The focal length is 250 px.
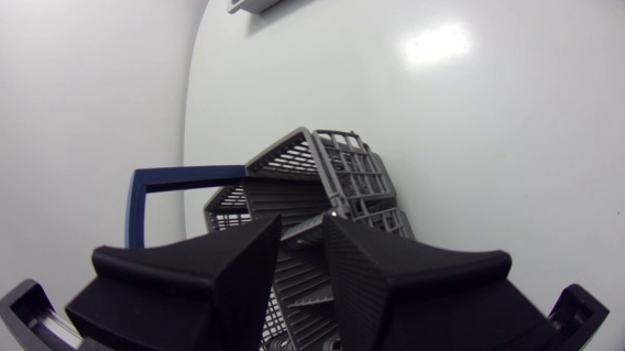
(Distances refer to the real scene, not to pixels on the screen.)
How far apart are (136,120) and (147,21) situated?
0.976 ft

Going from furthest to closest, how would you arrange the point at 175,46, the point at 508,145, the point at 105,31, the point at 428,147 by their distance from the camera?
the point at 175,46 → the point at 105,31 → the point at 428,147 → the point at 508,145

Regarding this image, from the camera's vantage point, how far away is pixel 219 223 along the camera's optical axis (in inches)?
9.44

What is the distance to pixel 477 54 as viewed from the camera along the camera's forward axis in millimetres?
181

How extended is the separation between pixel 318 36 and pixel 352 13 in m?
0.06

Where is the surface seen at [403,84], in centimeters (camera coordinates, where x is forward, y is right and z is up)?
(23.1, 9.4, 9.2)

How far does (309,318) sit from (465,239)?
151 millimetres

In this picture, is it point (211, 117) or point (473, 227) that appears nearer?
point (473, 227)

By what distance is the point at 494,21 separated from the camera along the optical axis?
0.16 m

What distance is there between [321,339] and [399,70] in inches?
10.40

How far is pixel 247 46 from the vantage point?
40.3 centimetres

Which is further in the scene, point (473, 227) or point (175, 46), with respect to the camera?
point (175, 46)

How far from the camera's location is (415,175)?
224mm

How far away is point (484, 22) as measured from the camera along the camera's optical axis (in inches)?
6.70

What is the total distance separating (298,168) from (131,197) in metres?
0.14

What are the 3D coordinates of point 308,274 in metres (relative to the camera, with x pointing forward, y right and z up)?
(0.205, -0.003, -0.086)

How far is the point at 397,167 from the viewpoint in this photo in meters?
0.23

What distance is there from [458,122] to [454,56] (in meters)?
0.07

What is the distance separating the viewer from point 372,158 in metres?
0.21

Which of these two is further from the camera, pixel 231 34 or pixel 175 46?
pixel 175 46

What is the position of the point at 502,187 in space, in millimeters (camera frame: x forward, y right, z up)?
(171, 165, -14)

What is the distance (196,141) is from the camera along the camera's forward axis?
50.0 centimetres

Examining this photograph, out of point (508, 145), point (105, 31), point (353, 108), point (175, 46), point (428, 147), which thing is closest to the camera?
point (508, 145)
